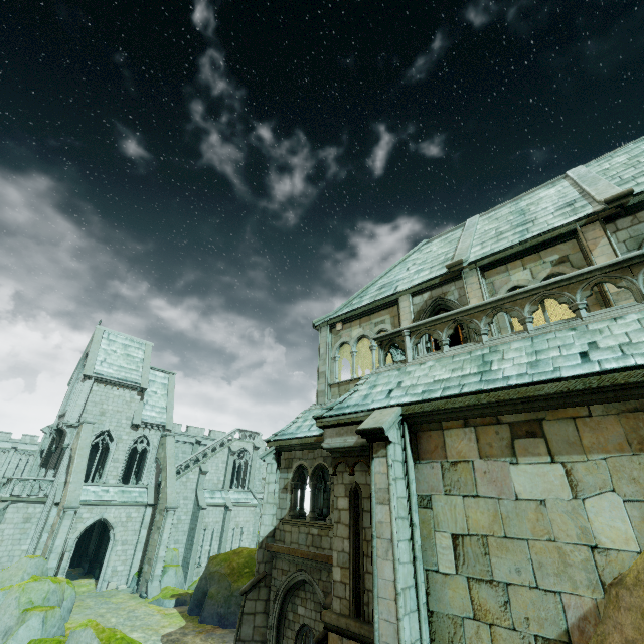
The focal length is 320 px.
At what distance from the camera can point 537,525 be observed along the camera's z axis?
5.29m

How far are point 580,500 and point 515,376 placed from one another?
2.11 m

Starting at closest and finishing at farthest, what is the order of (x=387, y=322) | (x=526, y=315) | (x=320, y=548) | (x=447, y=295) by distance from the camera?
(x=526, y=315), (x=320, y=548), (x=447, y=295), (x=387, y=322)

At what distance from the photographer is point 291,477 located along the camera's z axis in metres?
12.2

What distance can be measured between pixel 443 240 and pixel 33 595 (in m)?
27.6

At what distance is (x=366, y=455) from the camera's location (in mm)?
7914

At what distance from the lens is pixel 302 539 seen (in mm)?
10820

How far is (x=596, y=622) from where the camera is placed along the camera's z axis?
4500mm

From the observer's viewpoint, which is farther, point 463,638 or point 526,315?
point 526,315

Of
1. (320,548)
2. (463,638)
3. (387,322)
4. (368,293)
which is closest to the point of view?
(463,638)

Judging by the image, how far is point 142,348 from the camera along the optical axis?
112 ft

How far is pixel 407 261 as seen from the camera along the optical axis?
17.6 metres

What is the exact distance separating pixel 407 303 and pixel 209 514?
105 feet

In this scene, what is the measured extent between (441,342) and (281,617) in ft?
34.0

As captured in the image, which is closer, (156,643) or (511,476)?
(511,476)

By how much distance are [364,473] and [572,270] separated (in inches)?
323

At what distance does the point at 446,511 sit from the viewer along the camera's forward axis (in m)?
6.27

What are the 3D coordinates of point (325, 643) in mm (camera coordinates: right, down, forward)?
(80, 7321, 7332)

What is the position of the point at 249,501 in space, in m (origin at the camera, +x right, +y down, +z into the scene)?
(-8.15, 20.06, 35.97)

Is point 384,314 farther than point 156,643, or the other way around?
point 156,643

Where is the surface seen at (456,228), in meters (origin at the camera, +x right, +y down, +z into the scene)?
(7.31, -5.07, 17.53)

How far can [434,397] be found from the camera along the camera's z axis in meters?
6.89

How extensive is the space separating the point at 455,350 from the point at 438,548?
4377 mm
